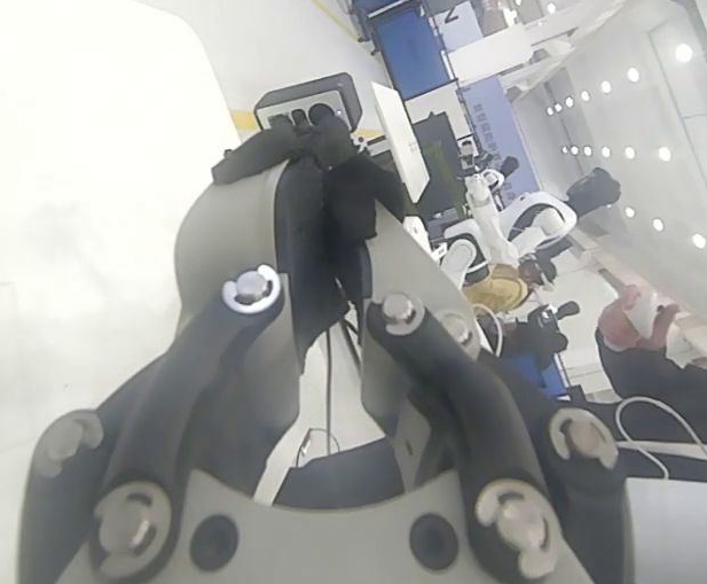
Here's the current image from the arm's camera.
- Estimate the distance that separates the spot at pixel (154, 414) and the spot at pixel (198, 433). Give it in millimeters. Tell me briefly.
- roughly 7 mm
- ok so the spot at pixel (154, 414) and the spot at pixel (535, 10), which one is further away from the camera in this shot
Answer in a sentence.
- It's the spot at pixel (535, 10).
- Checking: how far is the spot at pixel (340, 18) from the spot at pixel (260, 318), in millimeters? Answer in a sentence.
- I get 5776 mm.
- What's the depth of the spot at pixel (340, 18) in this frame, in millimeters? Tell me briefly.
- 5032 mm.
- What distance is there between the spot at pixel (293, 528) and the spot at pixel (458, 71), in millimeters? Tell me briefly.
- Straight line: 6696 mm.
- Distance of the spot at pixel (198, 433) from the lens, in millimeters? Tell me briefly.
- 79 mm.
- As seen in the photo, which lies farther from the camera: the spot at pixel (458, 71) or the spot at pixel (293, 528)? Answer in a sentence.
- The spot at pixel (458, 71) lies farther out.
